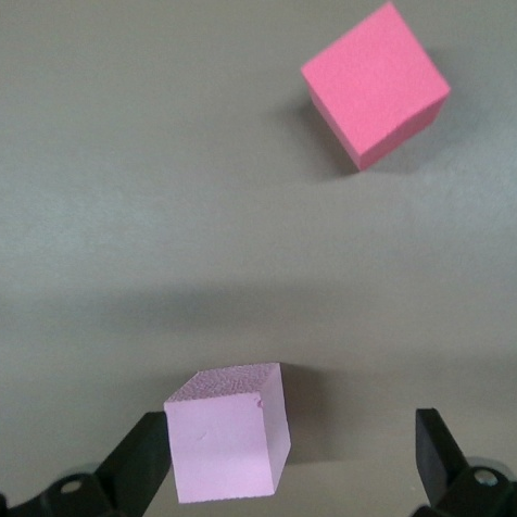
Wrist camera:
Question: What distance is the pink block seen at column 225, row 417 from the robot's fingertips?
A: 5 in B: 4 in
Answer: B

